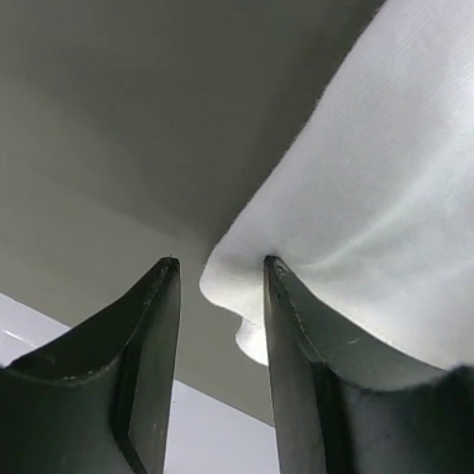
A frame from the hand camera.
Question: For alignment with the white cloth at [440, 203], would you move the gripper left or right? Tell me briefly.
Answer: In this image, the white cloth at [440, 203] sits on the gripper's right.

